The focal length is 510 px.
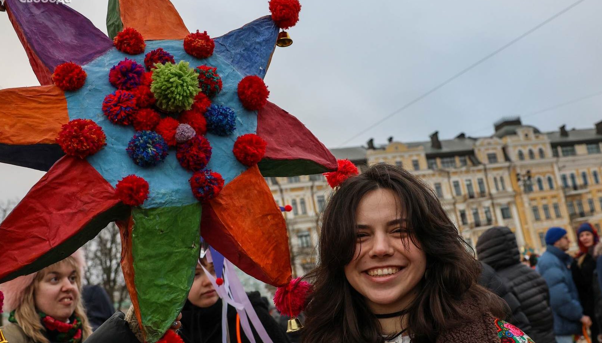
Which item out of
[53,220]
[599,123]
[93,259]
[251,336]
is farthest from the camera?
[599,123]

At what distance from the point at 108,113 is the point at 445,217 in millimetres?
1138

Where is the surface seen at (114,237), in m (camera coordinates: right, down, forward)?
(-6.88, 2.43, 18.65)

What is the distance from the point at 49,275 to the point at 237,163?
4.54 ft

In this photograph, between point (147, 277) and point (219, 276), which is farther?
point (219, 276)

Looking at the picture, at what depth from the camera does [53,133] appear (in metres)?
1.49

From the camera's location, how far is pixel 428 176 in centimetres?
4311

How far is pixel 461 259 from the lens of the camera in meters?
1.65

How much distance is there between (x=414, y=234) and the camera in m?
1.63

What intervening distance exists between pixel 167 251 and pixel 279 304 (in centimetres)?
54

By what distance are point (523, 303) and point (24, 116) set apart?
3.50 meters

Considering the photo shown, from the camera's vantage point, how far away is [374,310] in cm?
168

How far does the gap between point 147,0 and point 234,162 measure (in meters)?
0.71

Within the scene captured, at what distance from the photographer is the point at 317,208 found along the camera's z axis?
4109 cm

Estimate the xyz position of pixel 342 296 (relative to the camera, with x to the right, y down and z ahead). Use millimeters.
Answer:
(144, 427, 1729)

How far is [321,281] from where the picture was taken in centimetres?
180

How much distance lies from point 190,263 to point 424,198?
31.2 inches

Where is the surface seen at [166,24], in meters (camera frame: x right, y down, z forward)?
(-0.50, -0.55, 1.90)

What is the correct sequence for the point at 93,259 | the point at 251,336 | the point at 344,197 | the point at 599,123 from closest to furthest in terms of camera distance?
the point at 344,197
the point at 251,336
the point at 93,259
the point at 599,123

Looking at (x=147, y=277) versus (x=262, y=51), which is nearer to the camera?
(x=147, y=277)

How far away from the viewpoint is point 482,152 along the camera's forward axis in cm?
4577

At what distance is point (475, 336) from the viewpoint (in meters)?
1.48

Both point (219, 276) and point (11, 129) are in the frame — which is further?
point (219, 276)
